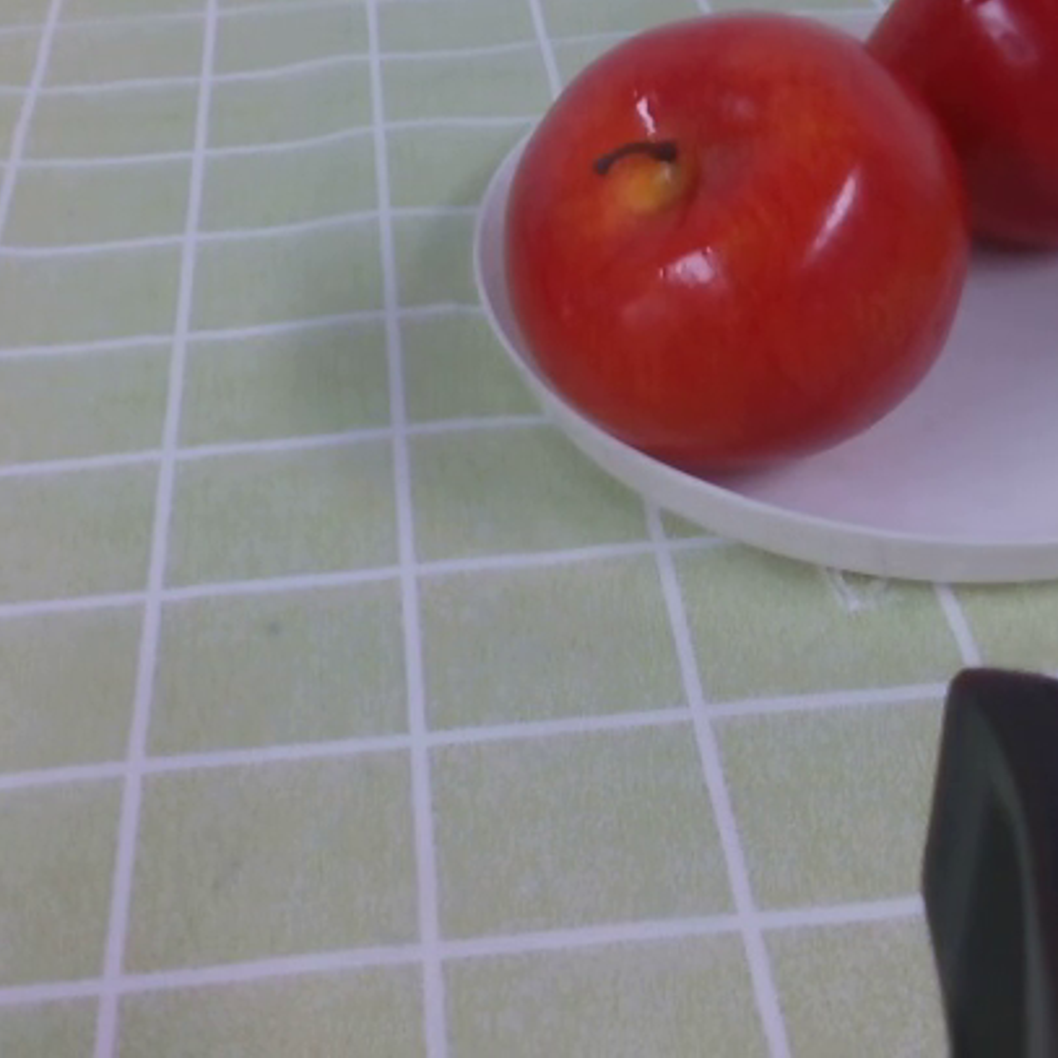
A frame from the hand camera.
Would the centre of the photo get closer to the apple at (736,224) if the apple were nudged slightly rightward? No.
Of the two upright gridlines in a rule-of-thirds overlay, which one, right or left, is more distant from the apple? Left.
